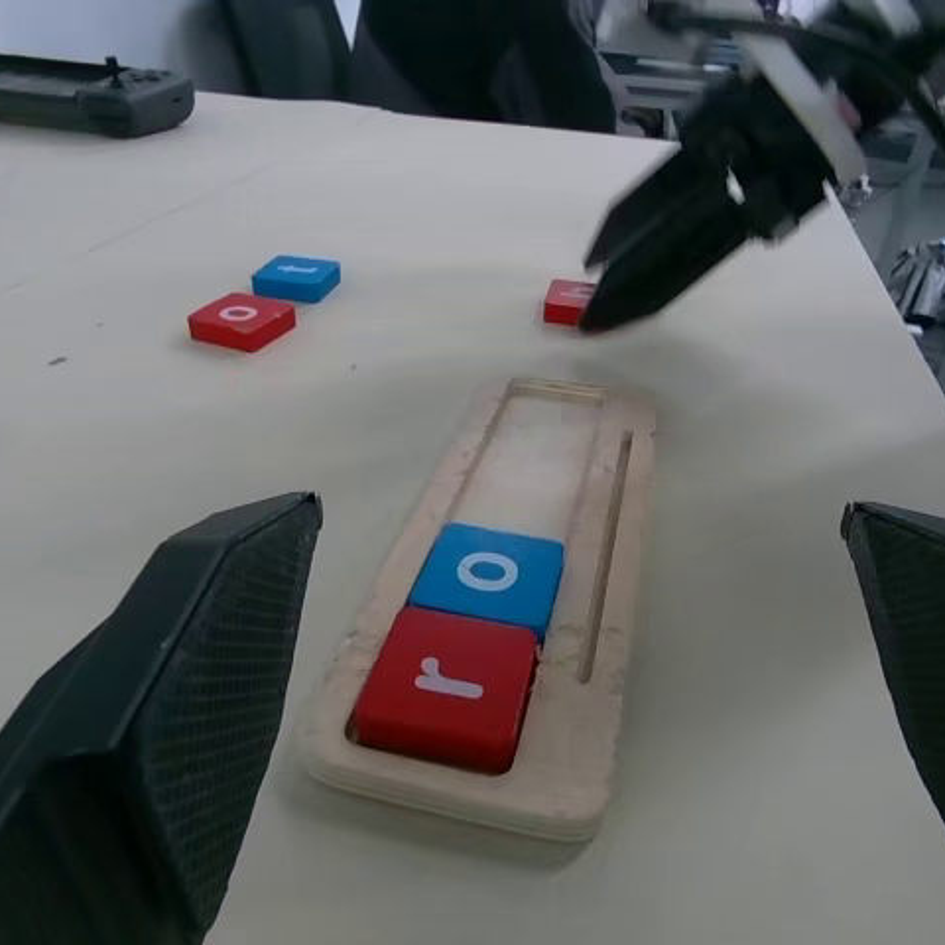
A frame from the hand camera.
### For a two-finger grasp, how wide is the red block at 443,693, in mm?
32 mm

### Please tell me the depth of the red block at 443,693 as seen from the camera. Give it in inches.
6.1 in

